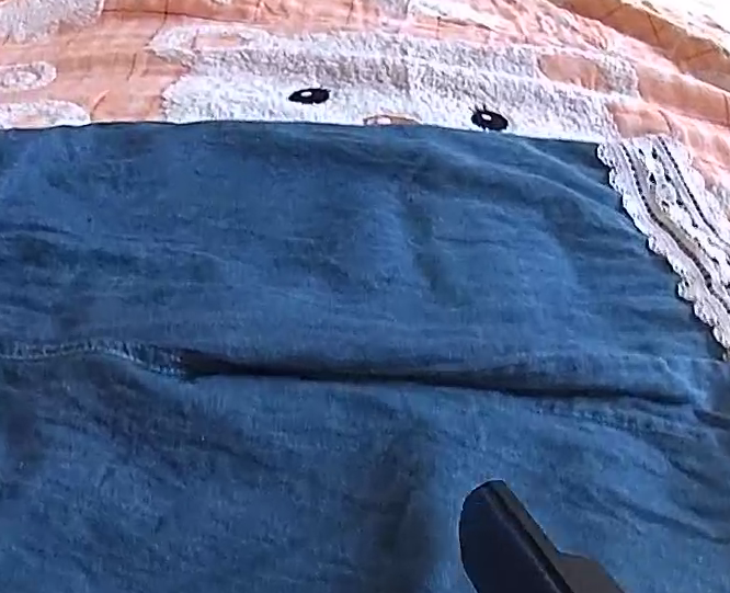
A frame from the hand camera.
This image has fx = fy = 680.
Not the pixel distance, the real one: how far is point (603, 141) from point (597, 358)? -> Just about 22.4 centimetres.
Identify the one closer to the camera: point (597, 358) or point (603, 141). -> Point (597, 358), it seems.
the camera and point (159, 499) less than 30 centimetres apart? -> yes
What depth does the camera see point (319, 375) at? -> Depth: 23.1 centimetres.
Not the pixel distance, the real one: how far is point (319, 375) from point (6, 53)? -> 45.7 centimetres
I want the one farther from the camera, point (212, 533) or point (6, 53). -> It would be point (6, 53).
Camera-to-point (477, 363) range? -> Roughly 23.8 centimetres from the viewpoint.
